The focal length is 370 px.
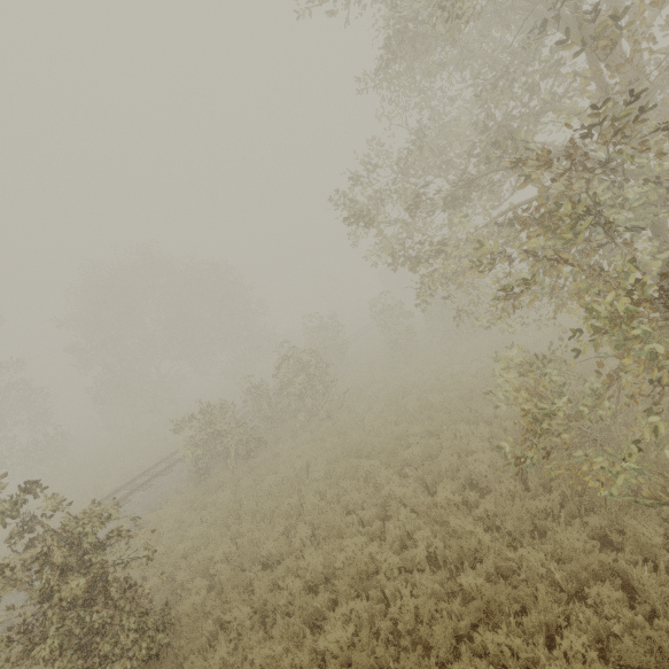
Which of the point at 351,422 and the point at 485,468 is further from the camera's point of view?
the point at 351,422

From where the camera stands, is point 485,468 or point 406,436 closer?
point 485,468

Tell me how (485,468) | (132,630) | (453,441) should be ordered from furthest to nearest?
(453,441), (485,468), (132,630)

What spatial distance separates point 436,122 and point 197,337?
2711 centimetres

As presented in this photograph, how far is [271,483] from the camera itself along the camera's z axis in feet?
40.7

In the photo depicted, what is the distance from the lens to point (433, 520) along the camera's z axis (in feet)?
27.6

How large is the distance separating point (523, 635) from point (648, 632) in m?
1.63

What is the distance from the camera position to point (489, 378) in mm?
13846

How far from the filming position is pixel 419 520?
8.39 meters

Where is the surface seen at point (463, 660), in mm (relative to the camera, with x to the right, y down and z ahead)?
(1832, 4642, 5157)

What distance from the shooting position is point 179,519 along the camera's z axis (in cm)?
1292

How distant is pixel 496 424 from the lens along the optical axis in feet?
36.7

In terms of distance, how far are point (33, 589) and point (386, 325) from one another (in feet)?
59.8

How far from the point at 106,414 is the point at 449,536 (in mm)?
32036

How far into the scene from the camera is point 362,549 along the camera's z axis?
317 inches

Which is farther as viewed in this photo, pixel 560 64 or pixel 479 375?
pixel 479 375

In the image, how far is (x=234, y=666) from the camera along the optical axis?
6.22 metres

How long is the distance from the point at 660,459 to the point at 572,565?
3.26 meters

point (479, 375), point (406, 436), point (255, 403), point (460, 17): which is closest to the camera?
point (460, 17)

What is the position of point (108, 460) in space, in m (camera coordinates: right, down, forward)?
(-14.51, 8.16, 23.66)

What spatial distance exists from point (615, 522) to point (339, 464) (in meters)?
7.47

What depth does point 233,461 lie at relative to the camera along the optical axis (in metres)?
14.6
